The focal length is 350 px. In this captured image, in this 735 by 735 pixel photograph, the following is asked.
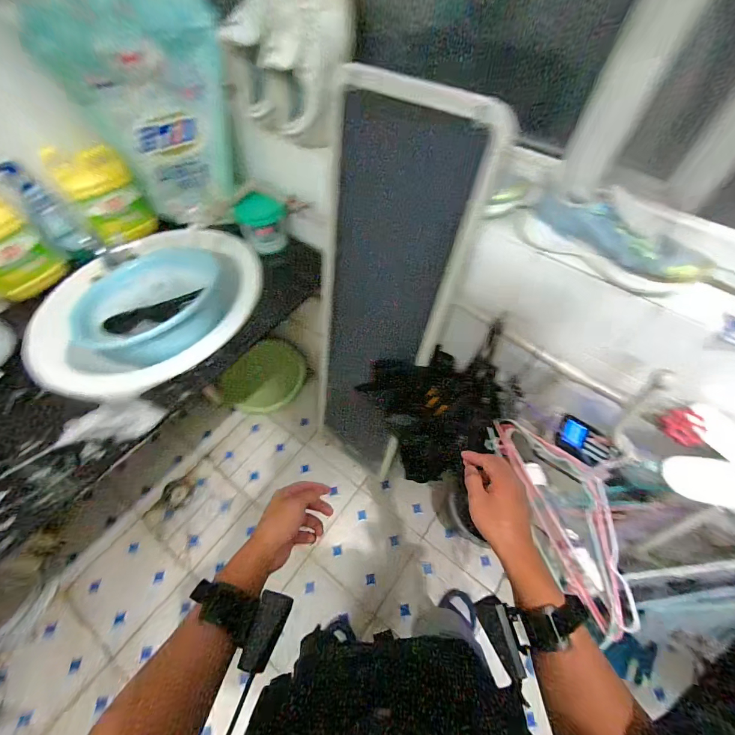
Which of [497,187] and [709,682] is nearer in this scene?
[497,187]

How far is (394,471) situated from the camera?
1.364 meters

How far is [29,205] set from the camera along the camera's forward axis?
29.96 inches

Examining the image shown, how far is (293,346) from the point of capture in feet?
4.890

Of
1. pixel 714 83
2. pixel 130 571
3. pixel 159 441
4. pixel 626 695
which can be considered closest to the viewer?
pixel 626 695

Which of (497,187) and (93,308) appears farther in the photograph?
(93,308)

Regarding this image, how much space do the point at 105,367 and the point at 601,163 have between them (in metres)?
1.041

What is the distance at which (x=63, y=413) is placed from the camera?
74.6cm

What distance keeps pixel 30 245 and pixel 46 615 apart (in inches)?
45.82

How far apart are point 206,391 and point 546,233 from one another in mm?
1381

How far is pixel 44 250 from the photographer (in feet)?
2.721

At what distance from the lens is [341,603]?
1.198 metres

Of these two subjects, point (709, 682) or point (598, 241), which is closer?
point (598, 241)

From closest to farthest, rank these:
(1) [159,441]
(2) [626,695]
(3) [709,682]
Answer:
(2) [626,695] → (3) [709,682] → (1) [159,441]

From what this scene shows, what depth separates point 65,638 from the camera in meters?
1.115

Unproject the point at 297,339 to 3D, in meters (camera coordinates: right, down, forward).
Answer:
(-0.297, -0.119, 1.471)

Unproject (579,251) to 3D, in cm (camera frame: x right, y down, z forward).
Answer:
(35.2, -19.3, 57.5)

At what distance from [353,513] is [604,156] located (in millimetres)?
1254

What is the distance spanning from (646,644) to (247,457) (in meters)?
1.508

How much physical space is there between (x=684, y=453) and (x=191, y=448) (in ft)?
5.097

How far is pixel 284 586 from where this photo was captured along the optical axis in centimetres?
120.5

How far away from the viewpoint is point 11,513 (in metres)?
0.619

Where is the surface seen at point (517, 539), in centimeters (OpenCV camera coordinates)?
(17.1, 19.6, 39.4)
